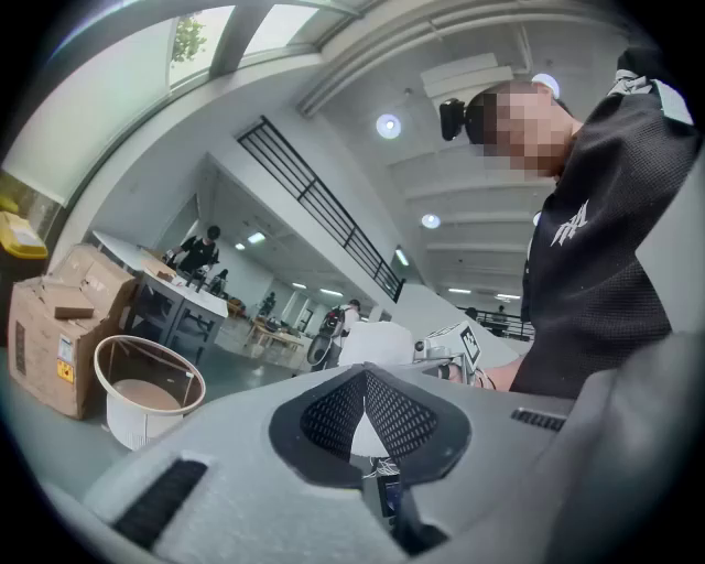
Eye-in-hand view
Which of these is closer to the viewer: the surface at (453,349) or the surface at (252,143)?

the surface at (453,349)

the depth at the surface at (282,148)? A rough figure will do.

2.6 meters

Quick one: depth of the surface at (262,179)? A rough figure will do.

2.4 meters

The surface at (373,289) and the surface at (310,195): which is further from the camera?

the surface at (373,289)

